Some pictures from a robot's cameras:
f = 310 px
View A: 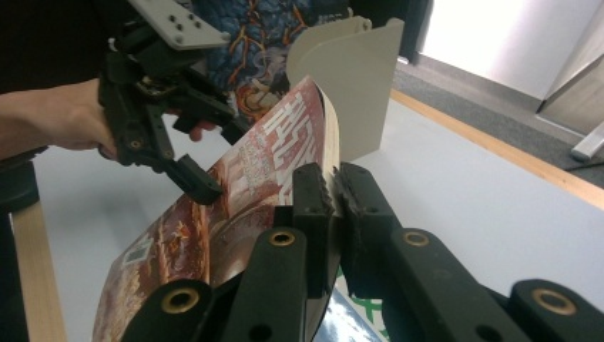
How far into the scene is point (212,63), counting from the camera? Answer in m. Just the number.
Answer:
0.398
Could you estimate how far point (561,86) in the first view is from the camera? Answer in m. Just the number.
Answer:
1.569
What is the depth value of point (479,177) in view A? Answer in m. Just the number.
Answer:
0.383
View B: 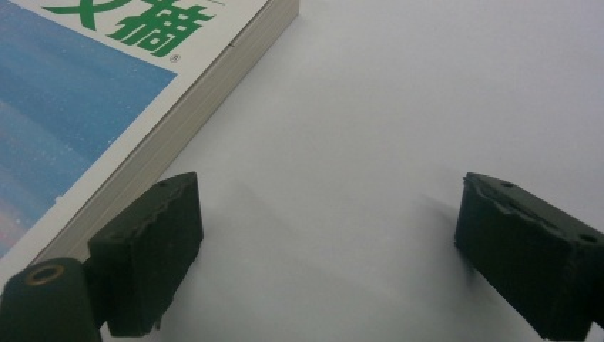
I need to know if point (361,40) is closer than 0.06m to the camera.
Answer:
No
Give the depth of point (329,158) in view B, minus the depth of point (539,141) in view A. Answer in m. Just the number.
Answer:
-1.290
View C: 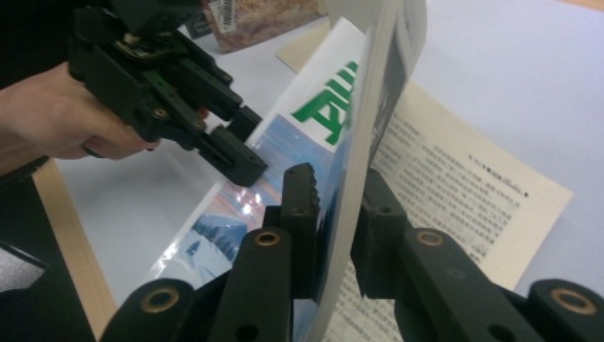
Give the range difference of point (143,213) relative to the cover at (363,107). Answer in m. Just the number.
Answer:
0.210
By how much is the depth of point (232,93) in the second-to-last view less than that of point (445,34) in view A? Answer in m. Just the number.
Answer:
1.597
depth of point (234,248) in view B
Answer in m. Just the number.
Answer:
0.099
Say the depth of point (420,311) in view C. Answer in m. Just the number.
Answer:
0.062
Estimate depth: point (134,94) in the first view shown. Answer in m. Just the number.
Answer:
0.235
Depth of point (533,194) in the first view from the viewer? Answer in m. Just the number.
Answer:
0.361
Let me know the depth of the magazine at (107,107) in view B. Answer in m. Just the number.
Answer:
0.101
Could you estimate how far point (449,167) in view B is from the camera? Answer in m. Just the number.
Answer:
0.111
